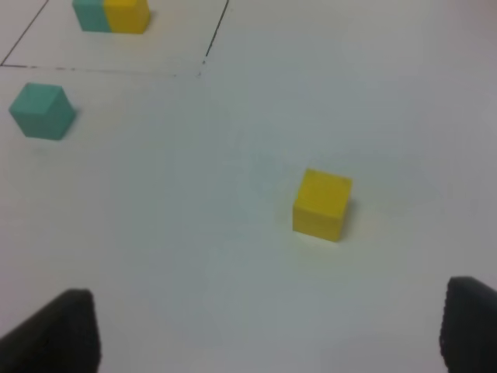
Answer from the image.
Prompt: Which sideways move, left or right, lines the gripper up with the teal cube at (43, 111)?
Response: Left

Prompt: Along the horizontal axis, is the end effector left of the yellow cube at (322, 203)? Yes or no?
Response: Yes

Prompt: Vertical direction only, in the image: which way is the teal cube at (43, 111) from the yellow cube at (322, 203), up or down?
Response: Up

